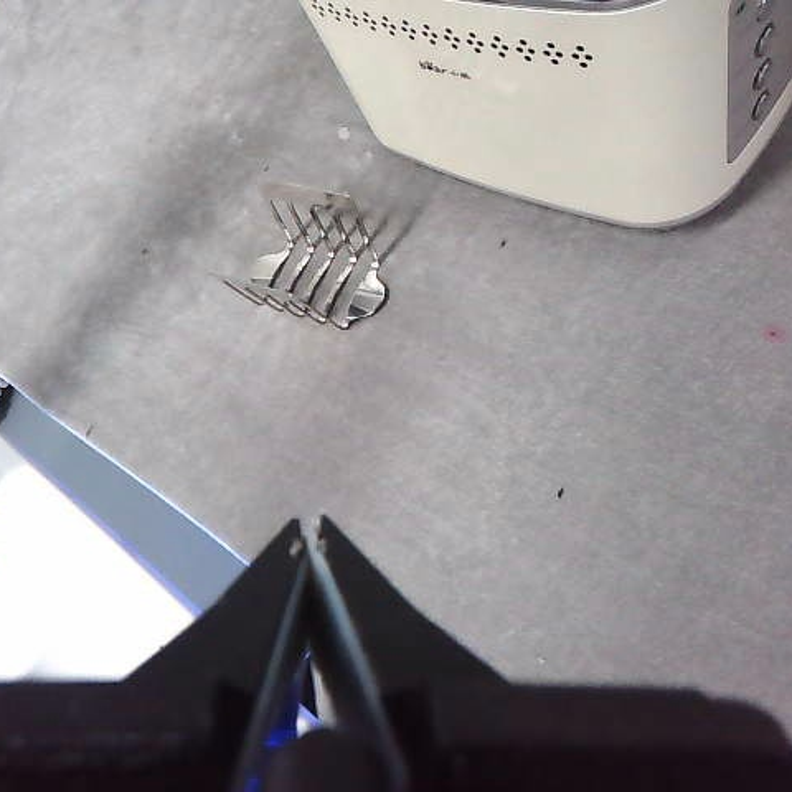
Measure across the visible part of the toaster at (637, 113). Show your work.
Real size ≈ 23.5 cm
Endpoints: (363, 113), (786, 113)
Size in the image = 786 − 363 = 423 px
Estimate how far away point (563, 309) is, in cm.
43.5
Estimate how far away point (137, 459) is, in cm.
53.5
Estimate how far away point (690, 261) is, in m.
0.412
